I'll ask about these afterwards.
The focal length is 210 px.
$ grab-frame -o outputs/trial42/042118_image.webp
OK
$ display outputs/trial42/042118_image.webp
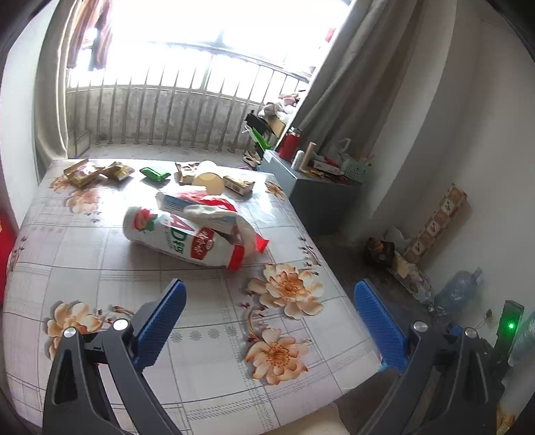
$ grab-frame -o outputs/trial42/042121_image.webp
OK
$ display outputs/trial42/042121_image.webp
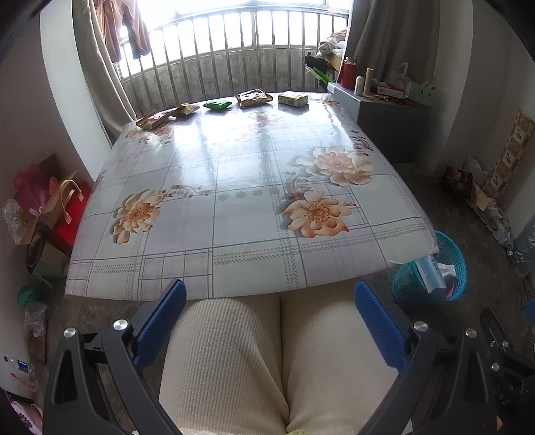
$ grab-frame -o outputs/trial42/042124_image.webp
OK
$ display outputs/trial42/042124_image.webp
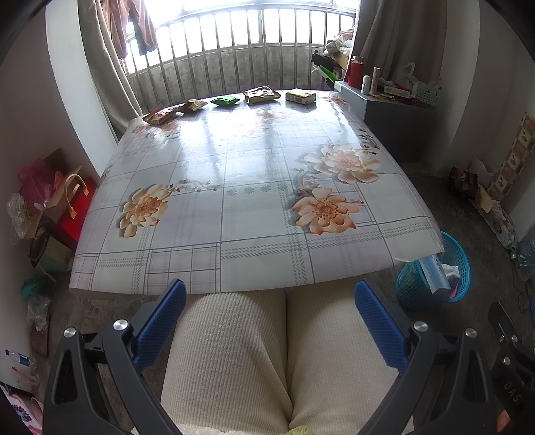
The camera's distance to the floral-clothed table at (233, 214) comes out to 27.2 centimetres.
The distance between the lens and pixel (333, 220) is 25.5 centimetres.
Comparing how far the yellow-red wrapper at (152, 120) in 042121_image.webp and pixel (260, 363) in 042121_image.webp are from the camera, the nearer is pixel (260, 363) in 042121_image.webp.
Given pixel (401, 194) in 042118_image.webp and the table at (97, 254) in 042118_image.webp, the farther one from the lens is pixel (401, 194) in 042118_image.webp.
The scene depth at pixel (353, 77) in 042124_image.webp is 88.7 centimetres.
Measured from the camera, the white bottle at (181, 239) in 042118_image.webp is 27.8 centimetres away.
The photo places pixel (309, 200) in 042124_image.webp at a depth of 28.1 centimetres.
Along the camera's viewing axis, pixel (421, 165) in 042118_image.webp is 115.8 centimetres out.
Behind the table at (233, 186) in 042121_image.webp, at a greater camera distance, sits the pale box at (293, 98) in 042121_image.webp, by 19.6 centimetres.
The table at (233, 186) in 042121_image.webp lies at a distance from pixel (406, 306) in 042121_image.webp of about 68.9 centimetres.
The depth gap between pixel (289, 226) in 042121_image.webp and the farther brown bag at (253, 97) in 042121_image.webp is 28.2 centimetres.
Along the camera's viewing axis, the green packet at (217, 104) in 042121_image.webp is 52.6 centimetres out.
